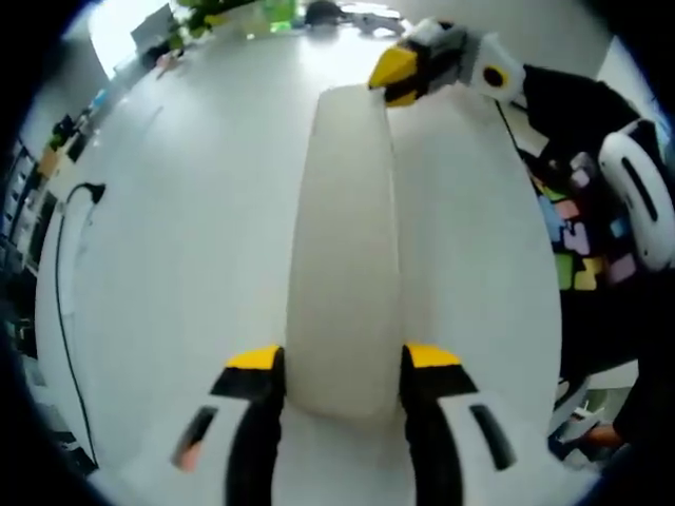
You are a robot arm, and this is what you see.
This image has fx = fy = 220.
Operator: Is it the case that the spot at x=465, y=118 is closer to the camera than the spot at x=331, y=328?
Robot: No.
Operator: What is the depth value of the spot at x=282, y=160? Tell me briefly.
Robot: The depth is 17 centimetres.
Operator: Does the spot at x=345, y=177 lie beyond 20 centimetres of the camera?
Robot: No.
